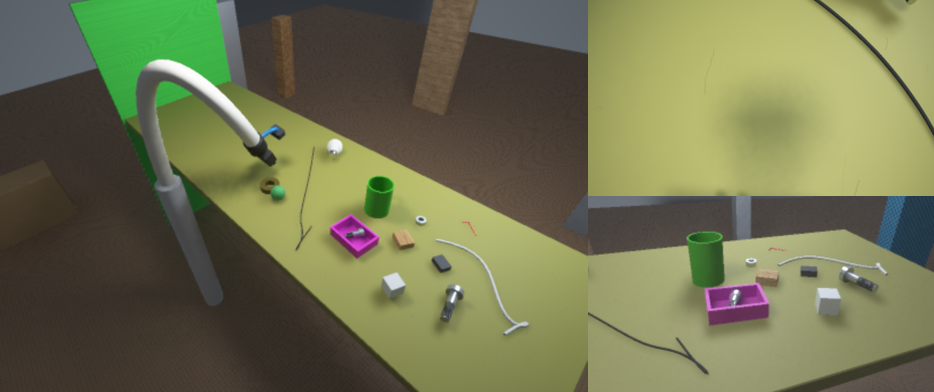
Depth estimate for the point at x=930, y=82, please. In centimeters, please. 12.4 centimetres from the camera.
Say whether the point at x=703, y=106 is located less than 9 centimetres from the camera that shot this. No
Which one is closer to the lens, the point at x=670, y=60 or the point at x=780, y=186, in this image? Looks like the point at x=780, y=186.
Measure how far the point at x=703, y=106 and the point at x=866, y=50 are from each other. In centimeters, please. 13.7 centimetres or so.
Now find how far the point at x=670, y=60 is from the point at x=930, y=82. In centimeters, please. They're about 23.2 centimetres apart.
Determine the distance from the point at x=603, y=146 to the point at x=808, y=43. In centimeters, please. I'd say 21.4 centimetres.
please estimate depth for the point at x=808, y=43
In centimeters, please. Around 14.8 centimetres.
